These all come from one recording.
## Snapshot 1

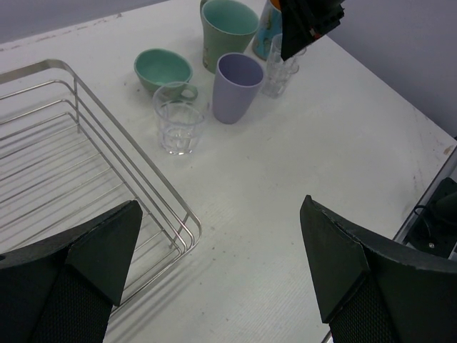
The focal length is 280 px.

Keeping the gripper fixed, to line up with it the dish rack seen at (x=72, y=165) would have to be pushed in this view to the right.
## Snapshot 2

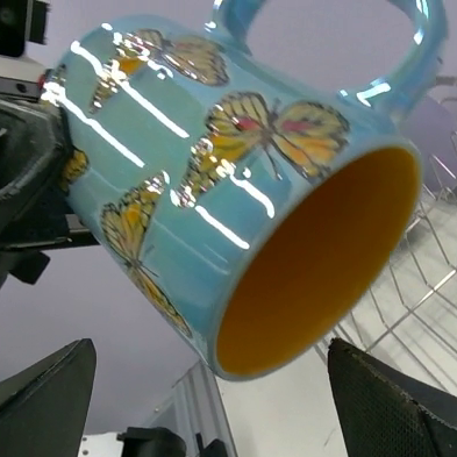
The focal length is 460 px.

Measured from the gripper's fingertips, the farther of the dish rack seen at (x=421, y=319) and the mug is the dish rack.
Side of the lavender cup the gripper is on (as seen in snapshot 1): left
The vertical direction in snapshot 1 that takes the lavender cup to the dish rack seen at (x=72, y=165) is down.
